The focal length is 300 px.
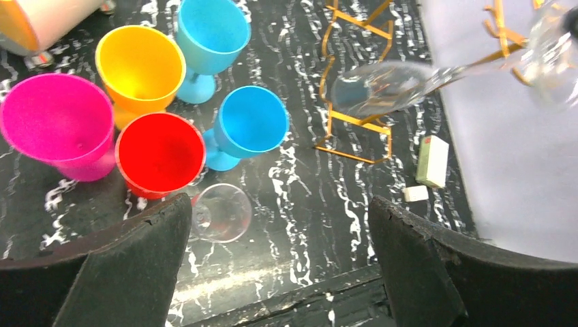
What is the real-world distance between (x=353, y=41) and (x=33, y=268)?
2.389ft

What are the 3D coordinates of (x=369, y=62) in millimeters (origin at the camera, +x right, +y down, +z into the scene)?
(203, -245, 692)

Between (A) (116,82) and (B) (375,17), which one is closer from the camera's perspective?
(A) (116,82)

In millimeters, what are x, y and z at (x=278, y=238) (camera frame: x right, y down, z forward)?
(-9, 125, 509)

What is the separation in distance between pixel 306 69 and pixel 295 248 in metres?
0.354

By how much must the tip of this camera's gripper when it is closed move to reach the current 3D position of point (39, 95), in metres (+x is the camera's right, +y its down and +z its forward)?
(-0.228, -0.085, 0.126)

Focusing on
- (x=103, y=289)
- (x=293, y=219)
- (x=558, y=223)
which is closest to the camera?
(x=103, y=289)

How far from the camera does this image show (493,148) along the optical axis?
2.388 feet

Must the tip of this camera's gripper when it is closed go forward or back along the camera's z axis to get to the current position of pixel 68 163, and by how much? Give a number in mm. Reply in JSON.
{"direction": "forward", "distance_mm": 124}

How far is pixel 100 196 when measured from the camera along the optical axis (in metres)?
0.406

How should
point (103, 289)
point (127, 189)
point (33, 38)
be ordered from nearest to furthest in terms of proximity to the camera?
point (103, 289)
point (33, 38)
point (127, 189)

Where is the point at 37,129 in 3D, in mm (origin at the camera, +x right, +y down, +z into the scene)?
(-249, -37, 295)

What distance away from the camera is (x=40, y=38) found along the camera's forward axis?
12.26 inches

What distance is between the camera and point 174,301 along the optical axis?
422 mm

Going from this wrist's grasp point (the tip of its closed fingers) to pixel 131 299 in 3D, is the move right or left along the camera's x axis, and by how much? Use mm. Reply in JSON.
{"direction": "left", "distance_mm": 44}

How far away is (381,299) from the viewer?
58.1 centimetres

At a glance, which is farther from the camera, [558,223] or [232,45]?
[558,223]

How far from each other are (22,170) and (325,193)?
1.513ft

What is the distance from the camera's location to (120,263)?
8.3cm

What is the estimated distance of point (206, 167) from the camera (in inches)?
18.80

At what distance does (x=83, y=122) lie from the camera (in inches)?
13.45

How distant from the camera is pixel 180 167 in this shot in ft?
1.155

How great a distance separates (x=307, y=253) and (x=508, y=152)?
22.03 inches

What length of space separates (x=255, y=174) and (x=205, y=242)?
139 millimetres

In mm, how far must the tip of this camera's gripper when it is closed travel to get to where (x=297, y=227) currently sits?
391

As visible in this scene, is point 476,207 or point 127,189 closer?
point 127,189

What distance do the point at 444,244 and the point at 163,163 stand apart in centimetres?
35.3
